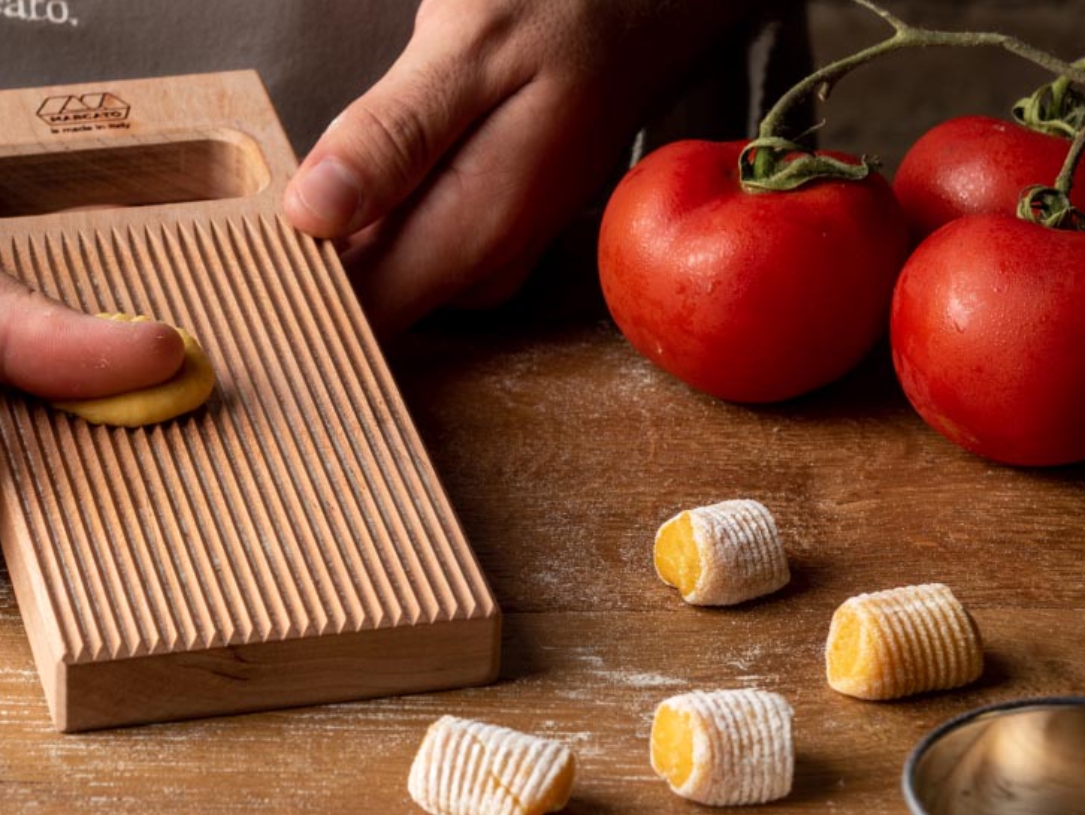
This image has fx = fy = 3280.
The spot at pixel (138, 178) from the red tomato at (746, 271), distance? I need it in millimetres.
157 mm
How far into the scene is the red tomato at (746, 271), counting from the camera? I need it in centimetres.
77.0 cm
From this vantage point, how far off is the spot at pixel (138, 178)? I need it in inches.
32.4 in
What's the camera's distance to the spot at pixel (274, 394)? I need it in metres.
0.741 m
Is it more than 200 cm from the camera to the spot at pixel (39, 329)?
no
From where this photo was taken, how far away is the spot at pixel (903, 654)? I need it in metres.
0.687 m
